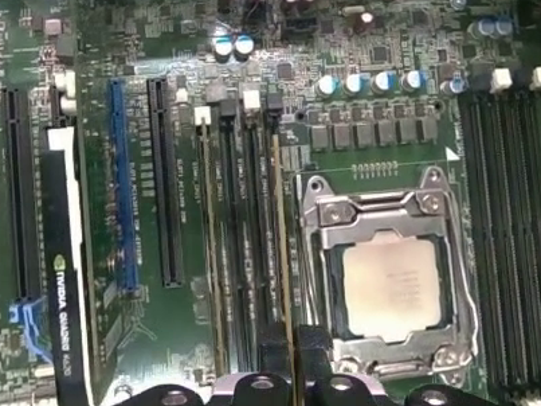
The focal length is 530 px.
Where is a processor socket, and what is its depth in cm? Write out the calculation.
Position in the image: (385, 282)
Edge pixels: (383, 193), (395, 377)
Size in the image = √((395 − 383)² + (377 − 193)²) = 184 px
Physical size ≈ 8.2 cm
Depth = focal length × physical size ÷ size in the image = 530 × 8.2 ÷ 184 = 23.6 cm
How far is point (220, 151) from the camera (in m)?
0.237
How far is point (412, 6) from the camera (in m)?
0.254
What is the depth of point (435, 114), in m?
0.251
